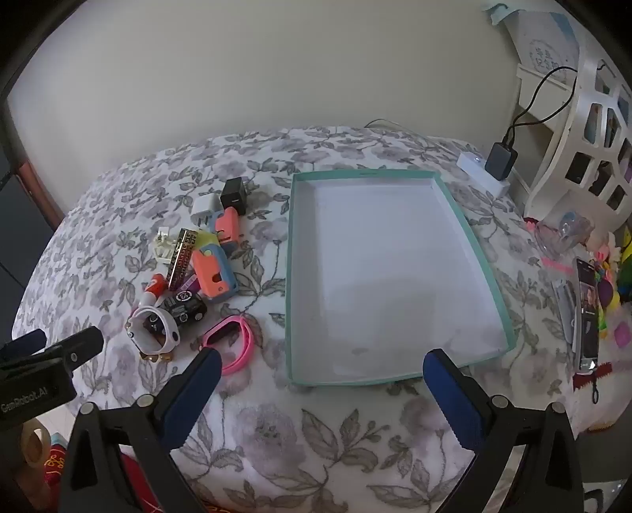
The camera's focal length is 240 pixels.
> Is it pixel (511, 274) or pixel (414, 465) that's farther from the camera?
pixel (511, 274)
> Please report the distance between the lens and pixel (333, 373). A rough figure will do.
21 centimetres
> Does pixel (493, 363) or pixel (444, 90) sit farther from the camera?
pixel (444, 90)
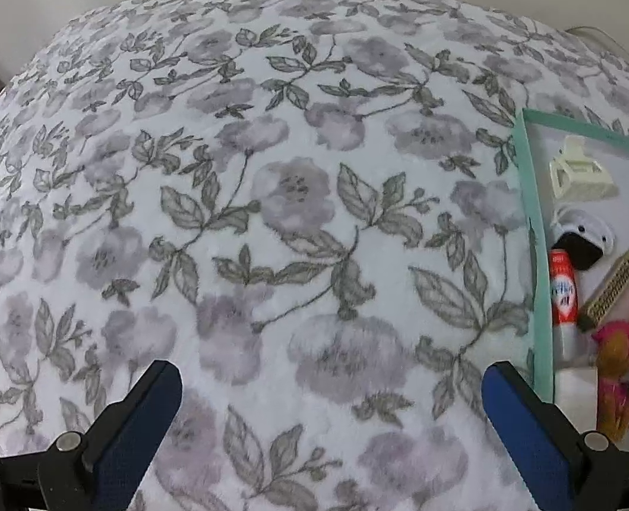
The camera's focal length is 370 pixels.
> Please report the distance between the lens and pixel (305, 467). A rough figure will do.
19 centimetres
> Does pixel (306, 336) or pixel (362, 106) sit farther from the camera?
pixel (362, 106)
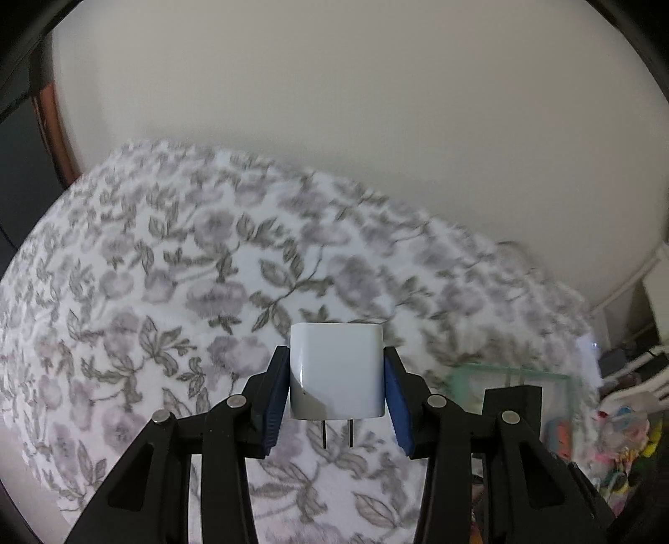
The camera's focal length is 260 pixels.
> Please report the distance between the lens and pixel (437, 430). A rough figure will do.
6 centimetres
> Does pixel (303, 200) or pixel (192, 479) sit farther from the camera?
pixel (303, 200)
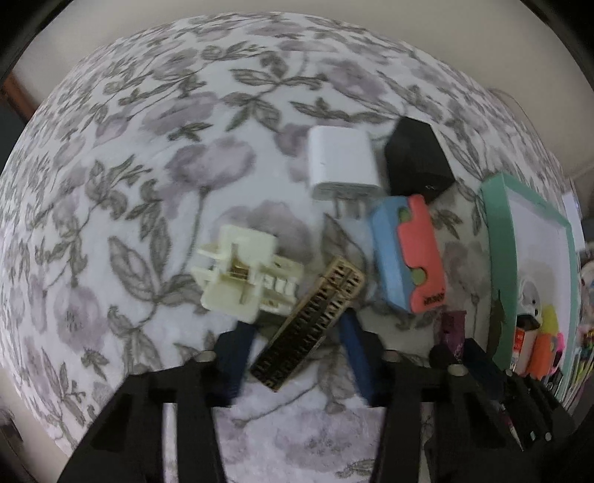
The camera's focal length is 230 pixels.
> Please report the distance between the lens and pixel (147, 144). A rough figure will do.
14 centimetres
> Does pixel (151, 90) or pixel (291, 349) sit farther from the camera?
pixel (151, 90)
